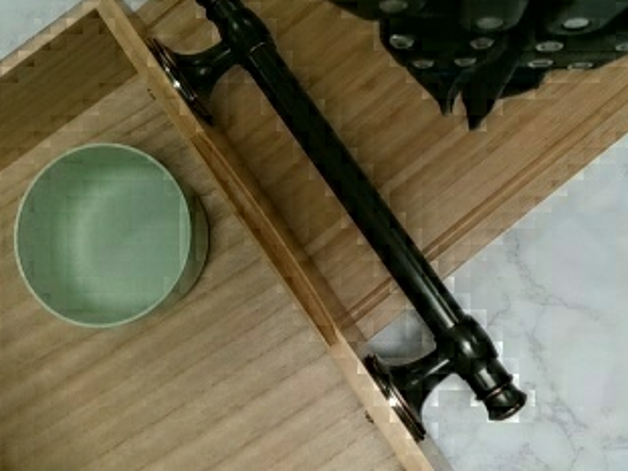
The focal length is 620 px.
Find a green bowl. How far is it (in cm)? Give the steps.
Location: (108, 233)
Edges: (42, 171), (172, 301)
Apparent size = sqrt((172 - 42)**2 + (301 - 171)**2) = 184 px
Real size ~ 11.4 cm
Distance = focal length * real size / apparent size = 620 * 11.4 / 184 = 38.4 cm
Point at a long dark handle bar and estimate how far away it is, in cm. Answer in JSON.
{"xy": [350, 193], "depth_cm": 36.1}
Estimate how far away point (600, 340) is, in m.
0.42
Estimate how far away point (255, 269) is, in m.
0.42
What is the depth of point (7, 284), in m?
0.43
